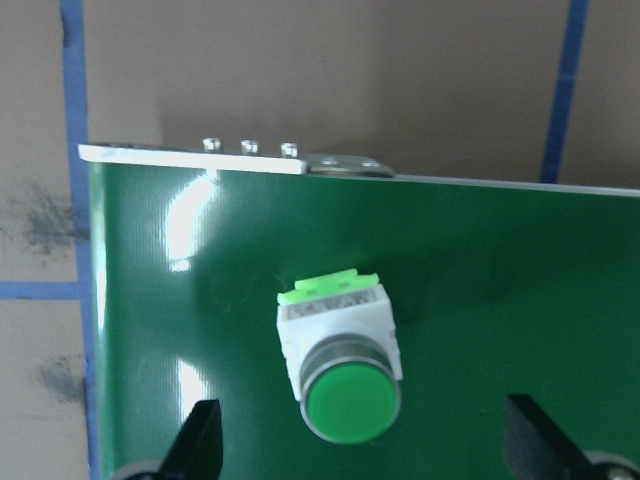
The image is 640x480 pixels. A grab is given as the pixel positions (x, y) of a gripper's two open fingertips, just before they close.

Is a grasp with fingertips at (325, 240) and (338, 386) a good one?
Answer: No

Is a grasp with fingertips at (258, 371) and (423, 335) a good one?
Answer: Yes

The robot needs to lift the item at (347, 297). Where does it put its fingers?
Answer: [[262, 366], [418, 329]]

